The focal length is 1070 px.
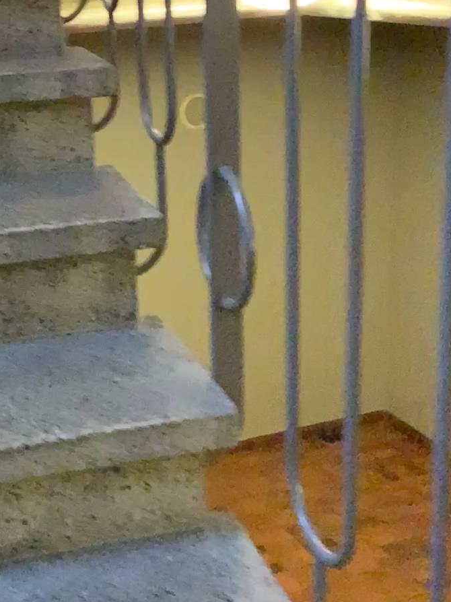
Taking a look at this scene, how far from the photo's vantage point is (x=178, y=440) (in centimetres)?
127

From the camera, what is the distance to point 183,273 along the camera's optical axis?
1557mm

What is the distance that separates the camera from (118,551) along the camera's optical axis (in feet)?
4.25

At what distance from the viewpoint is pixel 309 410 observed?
152 cm

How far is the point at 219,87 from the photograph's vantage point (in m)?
1.25

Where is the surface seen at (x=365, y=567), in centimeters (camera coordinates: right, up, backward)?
(14, -27, -113)

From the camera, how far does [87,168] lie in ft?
5.62

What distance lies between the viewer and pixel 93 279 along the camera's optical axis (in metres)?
1.51

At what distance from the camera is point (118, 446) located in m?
1.24

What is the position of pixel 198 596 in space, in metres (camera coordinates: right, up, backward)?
(-0.03, -0.33, -1.20)

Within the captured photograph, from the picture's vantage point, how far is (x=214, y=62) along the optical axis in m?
1.24

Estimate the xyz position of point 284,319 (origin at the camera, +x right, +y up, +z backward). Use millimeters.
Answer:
(66, -21, -1224)
